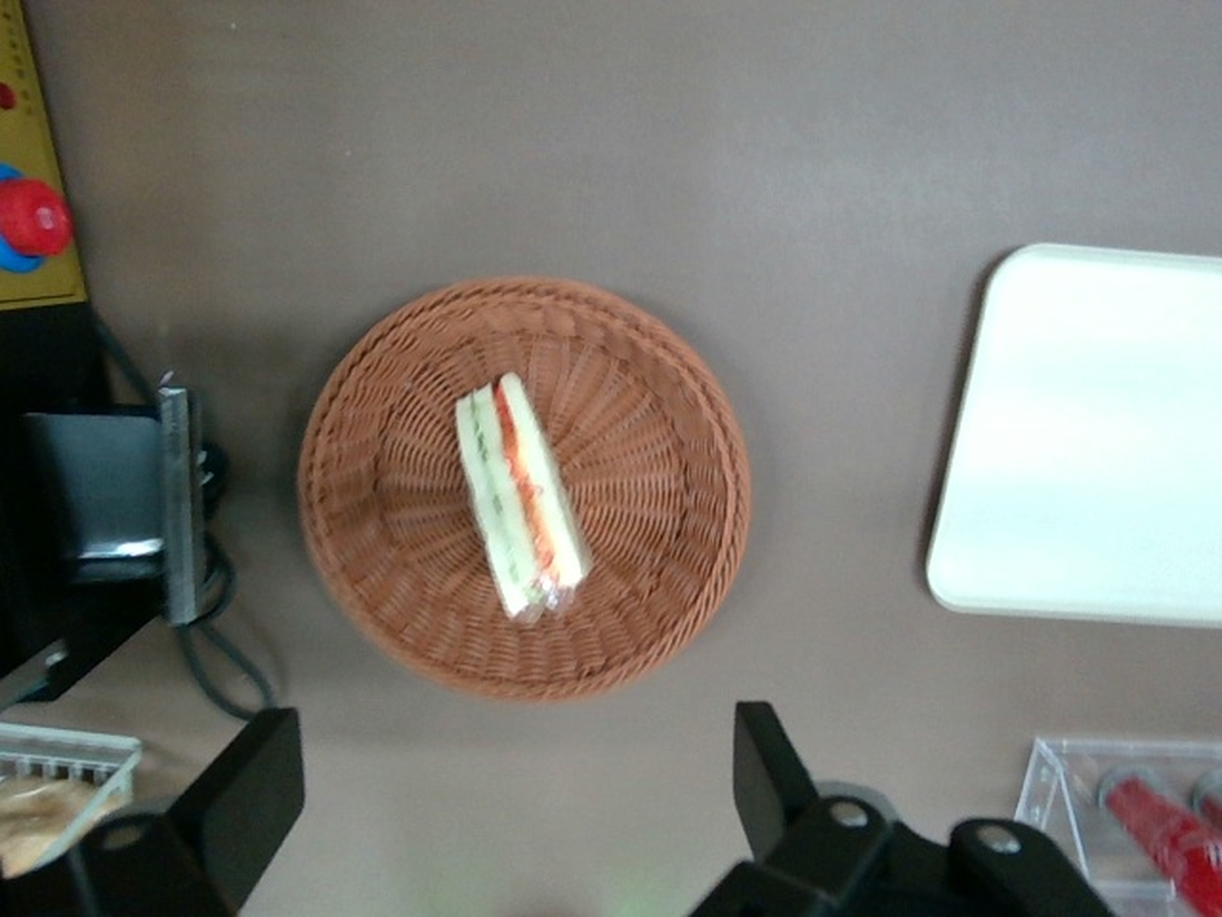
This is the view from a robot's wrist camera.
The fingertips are 36.5 centimetres off the table.
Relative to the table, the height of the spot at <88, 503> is 7.3 centimetres.
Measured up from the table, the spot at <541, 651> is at 2.6 centimetres.
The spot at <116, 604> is 6.2 centimetres above the table.
